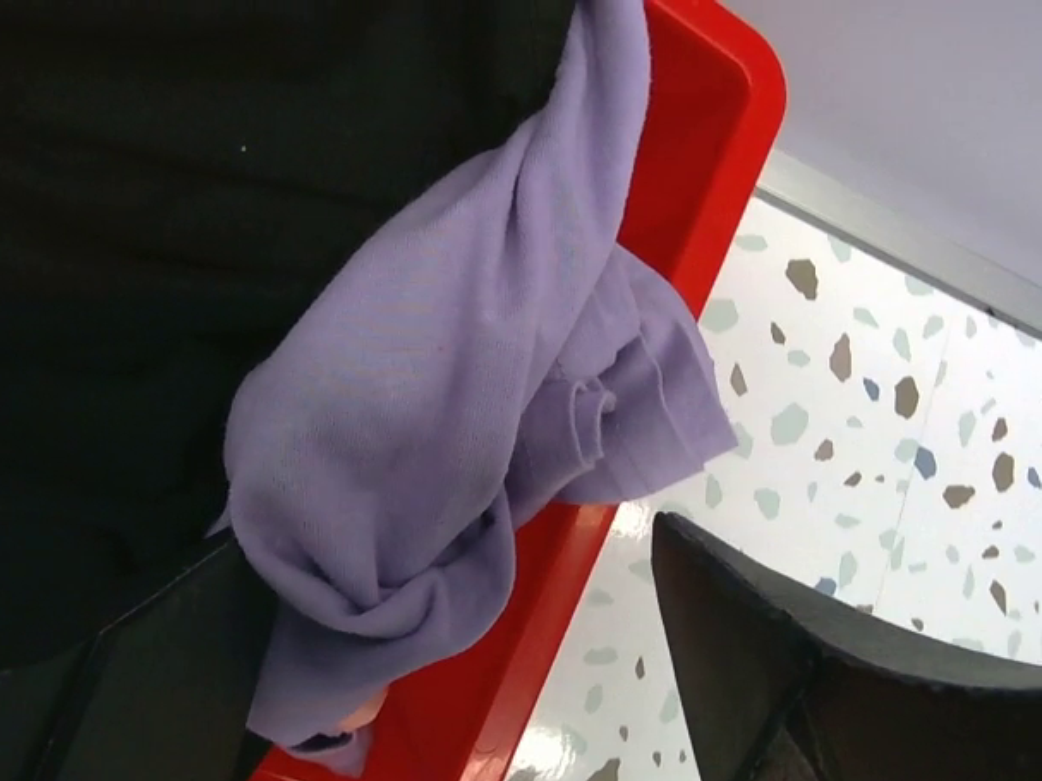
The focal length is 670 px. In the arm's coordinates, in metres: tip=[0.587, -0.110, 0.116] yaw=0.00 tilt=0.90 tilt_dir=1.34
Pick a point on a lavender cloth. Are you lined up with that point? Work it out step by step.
Lavender cloth: at (495, 364)
Going straight down, the gripper lands at: (466, 527)
Offset right in the picture ≈ -0.003 m
Offset up in the picture ≈ 0.032 m
Picture right, in the arm's axes = (cos(yaw), sin(yaw)) = (cos(0.00), sin(0.00)) = (1.000, 0.000)
Picture up, in the arm's axes = (-sin(yaw), cos(yaw)) = (0.000, 1.000)
Move = offset right · picture right + offset up · picture up = -0.003 · (1.000, 0.000) + 0.032 · (0.000, 1.000) = (-0.003, 0.032) m
New position = tip + move = (0.587, -0.110) + (-0.003, 0.032) = (0.584, -0.078) m
Length of the move = √((-0.003)² + 0.032²) = 0.032 m
Lined up (within 0.02 m)? 0.032 ≥ 0.02, so no
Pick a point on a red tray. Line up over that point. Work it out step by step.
Red tray: at (452, 721)
Going straight down, the gripper lands at: (466, 527)
Offset right in the picture ≈ 0.005 m, after correcting for the viewing angle (in raw pixels, the point is left of the landing spot)
Offset up in the picture ≈ -0.057 m
Picture right, in the arm's axes = (cos(yaw), sin(yaw)) = (cos(0.00), sin(0.00)) = (1.000, 0.000)
Picture up, in the arm's axes = (-sin(yaw), cos(yaw)) = (0.000, 1.000)
Move = offset right · picture right + offset up · picture up = 0.005 · (1.000, 0.000) + (-0.057) · (0.000, 1.000) = (0.005, -0.057) m
New position = tip + move = (0.587, -0.110) + (0.005, -0.057) = (0.592, -0.167) m
Length of the move = √(0.005² + (-0.057)²) = 0.057 m
Lined up before the move (within 0.02 m)? 0.057 ≥ 0.02, so no
